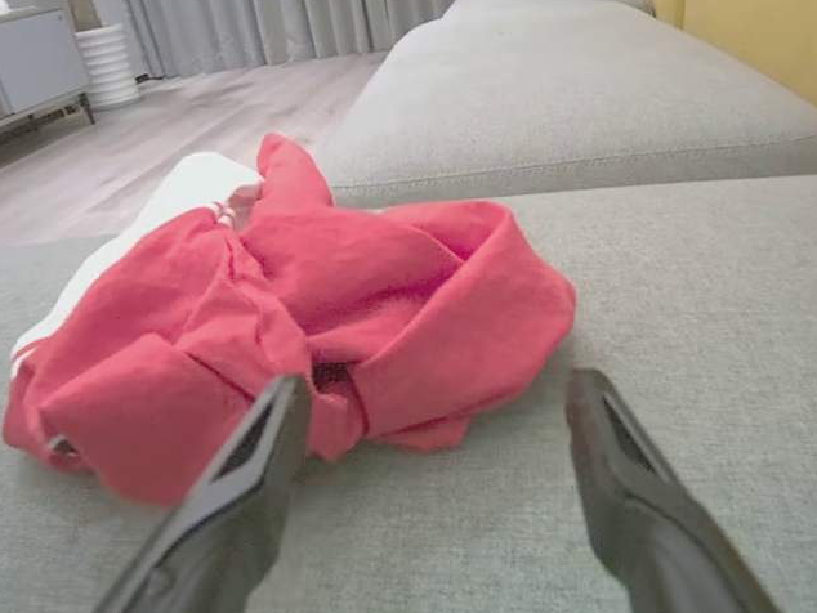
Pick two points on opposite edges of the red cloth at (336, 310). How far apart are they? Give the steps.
True size ≈ 15.1 cm
Endpoints: (116, 491), (470, 202)
Size in the image = √((470 - 116)² + (491 - 202)²) = 457 px
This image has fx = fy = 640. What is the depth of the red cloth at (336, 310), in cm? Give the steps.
Distance from the camera = focal length · true size / size in the image = 640 · 15.1 / 457 = 21.1 cm
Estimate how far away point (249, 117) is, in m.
2.540
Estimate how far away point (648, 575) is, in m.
0.075
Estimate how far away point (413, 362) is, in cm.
19.3
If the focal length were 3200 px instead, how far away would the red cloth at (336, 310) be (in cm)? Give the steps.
Distance from the camera = focal length · true size / size in the image = 3200 · 15.1 / 457 = 105.7 cm
